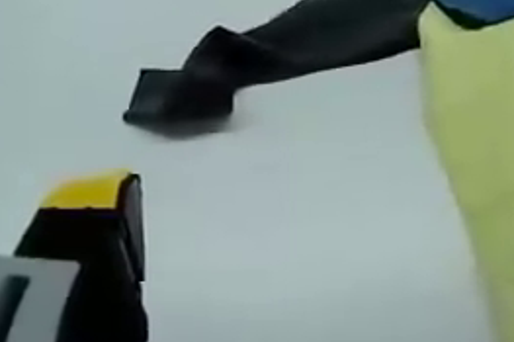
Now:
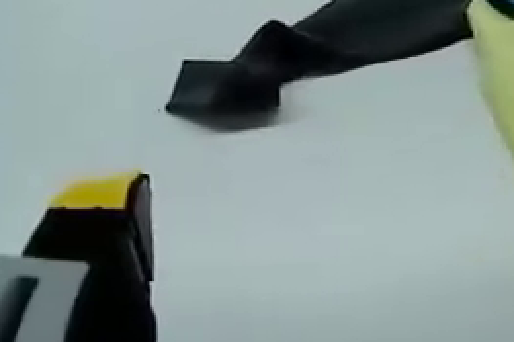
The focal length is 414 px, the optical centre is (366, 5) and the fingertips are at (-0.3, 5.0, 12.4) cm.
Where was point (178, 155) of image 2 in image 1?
[134, 161]
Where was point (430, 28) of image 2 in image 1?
[381, 36]
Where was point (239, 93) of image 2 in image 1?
[189, 100]
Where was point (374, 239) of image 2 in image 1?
[315, 248]
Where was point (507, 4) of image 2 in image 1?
[460, 14]
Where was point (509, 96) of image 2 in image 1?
[455, 108]
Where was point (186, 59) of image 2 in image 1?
[144, 69]
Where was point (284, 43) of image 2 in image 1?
[230, 50]
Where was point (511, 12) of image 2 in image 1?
[463, 22]
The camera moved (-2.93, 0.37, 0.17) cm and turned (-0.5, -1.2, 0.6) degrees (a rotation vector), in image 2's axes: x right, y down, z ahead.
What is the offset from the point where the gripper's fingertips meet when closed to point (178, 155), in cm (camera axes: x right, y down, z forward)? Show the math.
In image 1: (134, 161)
Lens distortion: too large to triangulate
Depth ≈ 25.1 cm
Right of the camera ≈ -13.0 cm
Down from the camera ≈ 10.4 cm
Offset = (right, down, depth) - fingertips = (-13.0, 10.4, 25.1) - (-0.3, 5.0, 12.4) = (-12.7, 5.4, 12.7) cm
If I closed now, would that point be between the fingertips? no
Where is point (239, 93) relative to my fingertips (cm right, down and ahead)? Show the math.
In image 1: (189, 100)
Lens distortion: too large to triangulate
Depth ≈ 27.6 cm
Right of the camera ≈ -8.9 cm
Down from the camera ≈ 6.2 cm
Offset = (right, down, depth) - fingertips = (-8.9, 6.2, 27.6) - (-0.3, 5.0, 12.4) = (-8.6, 1.2, 15.2) cm
If I closed now, would that point be between the fingertips? no
